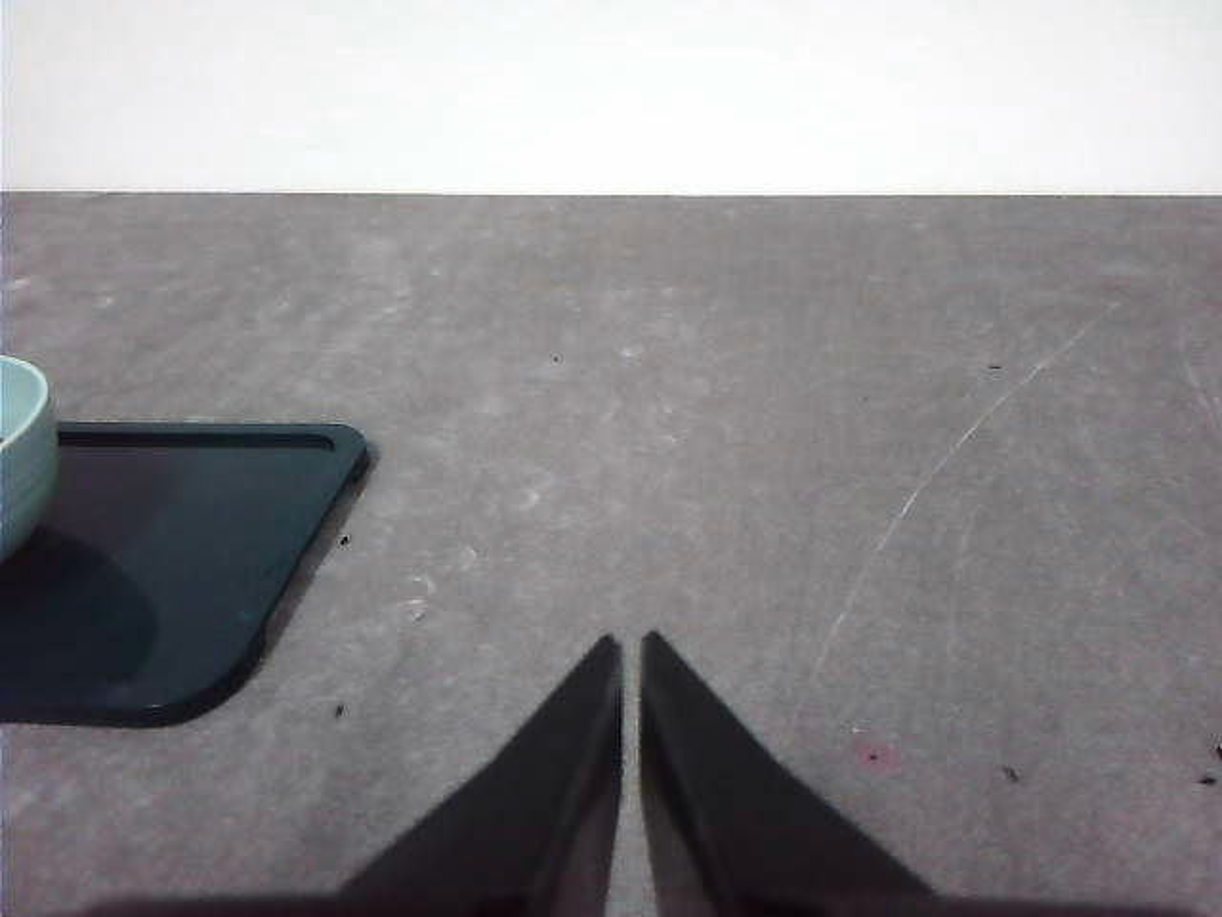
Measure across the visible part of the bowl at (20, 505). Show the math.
Actual span ≈ 6.4 cm
Opposite edges: (29, 363), (29, 533)
Span in pixels = 533 − 363 = 170 px
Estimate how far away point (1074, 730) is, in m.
0.25
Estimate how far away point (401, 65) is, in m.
0.64
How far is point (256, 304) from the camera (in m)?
0.52
